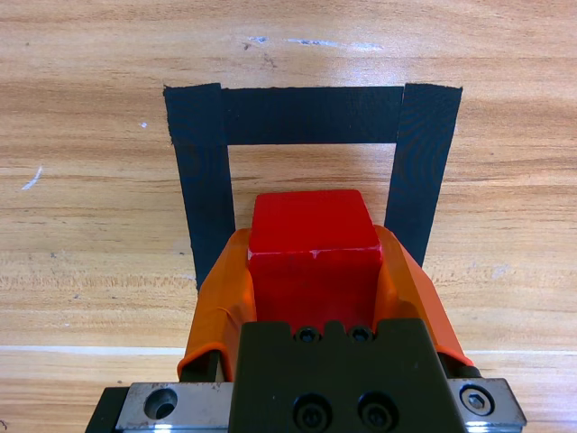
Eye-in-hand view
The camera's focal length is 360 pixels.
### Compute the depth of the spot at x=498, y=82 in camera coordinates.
It's about 11.9 cm away.

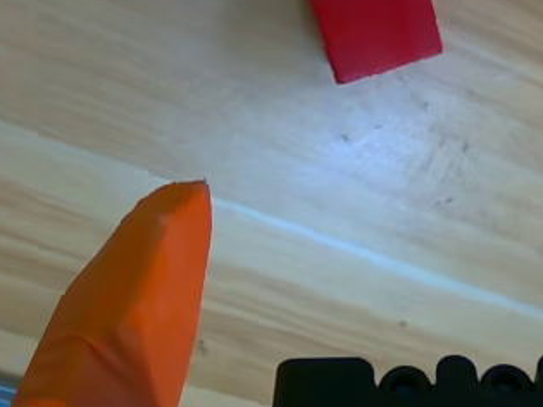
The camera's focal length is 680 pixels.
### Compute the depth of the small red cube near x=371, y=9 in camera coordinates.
It's about 22.5 cm away.

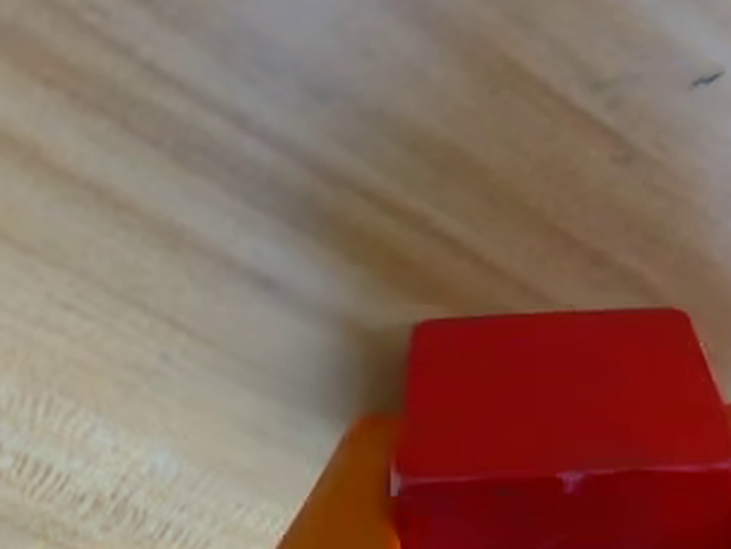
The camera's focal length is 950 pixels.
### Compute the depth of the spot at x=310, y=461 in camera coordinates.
It's about 15.1 cm away.

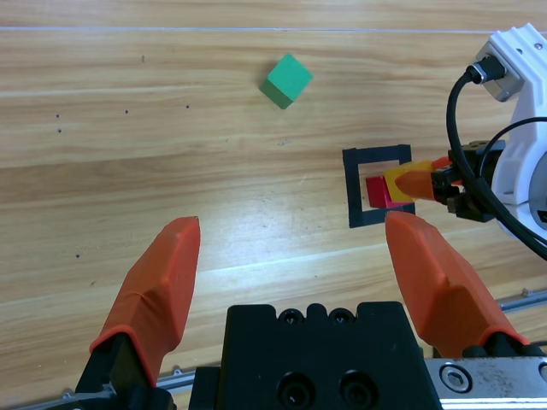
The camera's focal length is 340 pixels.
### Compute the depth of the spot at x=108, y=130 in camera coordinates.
It's about 36.8 cm away.

